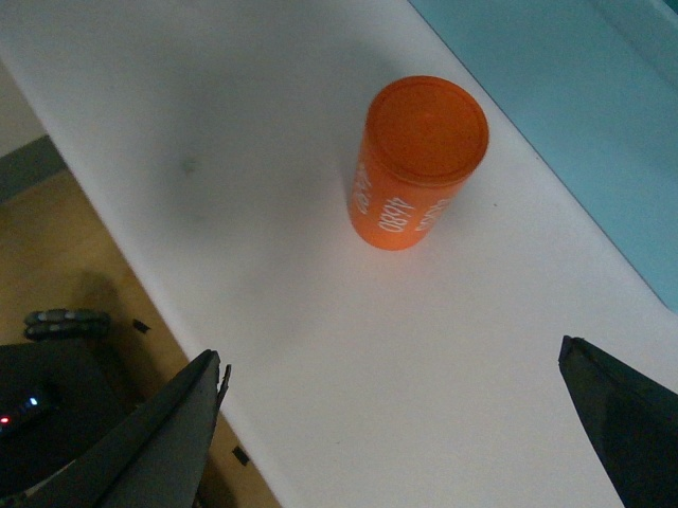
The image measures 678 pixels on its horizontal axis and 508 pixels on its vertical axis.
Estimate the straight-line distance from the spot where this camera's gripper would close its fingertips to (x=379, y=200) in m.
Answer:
0.090

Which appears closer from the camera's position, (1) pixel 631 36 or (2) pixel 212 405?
(2) pixel 212 405

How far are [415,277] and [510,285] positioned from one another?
53mm

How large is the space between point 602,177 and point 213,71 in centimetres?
22.4

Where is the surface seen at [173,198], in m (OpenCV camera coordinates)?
(-0.091, -0.033, 0.231)

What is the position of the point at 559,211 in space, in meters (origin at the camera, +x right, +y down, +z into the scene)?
(0.129, -0.028, 0.246)

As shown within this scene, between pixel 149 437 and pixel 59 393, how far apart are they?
0.796 m

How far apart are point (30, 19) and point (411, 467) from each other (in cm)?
34.0

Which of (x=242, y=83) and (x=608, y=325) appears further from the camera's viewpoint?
(x=242, y=83)

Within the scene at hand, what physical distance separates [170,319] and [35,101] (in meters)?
0.152

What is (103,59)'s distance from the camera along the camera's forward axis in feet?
0.826

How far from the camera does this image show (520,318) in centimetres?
22.8

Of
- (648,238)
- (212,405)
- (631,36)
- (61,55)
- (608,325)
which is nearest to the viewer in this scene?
(212,405)

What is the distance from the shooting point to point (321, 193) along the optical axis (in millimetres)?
239

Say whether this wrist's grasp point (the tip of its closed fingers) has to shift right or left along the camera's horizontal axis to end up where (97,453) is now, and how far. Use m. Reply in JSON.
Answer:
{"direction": "left", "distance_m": 0.047}

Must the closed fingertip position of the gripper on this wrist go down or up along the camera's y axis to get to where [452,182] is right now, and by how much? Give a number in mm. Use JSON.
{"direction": "up", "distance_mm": 51}

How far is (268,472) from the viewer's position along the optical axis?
0.652ft

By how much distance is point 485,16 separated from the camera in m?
0.212

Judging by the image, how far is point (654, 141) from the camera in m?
0.171

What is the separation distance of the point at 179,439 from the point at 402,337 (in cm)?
15.4

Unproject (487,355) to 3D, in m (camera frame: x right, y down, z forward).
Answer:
(0.078, 0.051, 0.221)

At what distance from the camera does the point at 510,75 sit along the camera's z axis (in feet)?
0.722

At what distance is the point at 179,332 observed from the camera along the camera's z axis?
0.213 m

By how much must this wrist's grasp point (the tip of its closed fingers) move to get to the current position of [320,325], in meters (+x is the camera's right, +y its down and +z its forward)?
(-0.018, 0.012, 0.119)

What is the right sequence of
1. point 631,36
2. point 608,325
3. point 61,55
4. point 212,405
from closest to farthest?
point 212,405 → point 631,36 → point 608,325 → point 61,55

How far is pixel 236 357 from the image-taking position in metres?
0.212

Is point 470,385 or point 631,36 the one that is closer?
point 631,36
